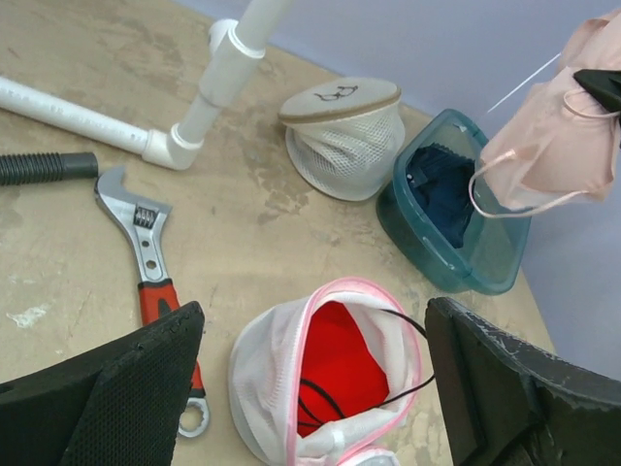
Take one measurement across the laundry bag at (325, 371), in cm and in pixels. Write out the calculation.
Real size ≈ 17.0 cm
Endpoints: (229, 371), (421, 371)
Size in pixels = 421 − 229 = 192 px
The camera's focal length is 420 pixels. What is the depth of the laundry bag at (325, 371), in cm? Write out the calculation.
Distance from the camera = focal length × real size ÷ size in pixels = 420 × 17.0 ÷ 192 = 37.2 cm
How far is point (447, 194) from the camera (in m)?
0.714
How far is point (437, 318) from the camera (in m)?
0.142
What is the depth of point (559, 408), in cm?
6.9
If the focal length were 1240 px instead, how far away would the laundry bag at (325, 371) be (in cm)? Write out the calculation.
Distance from the camera = focal length × real size ÷ size in pixels = 1240 × 17.0 ÷ 192 = 109.8 cm
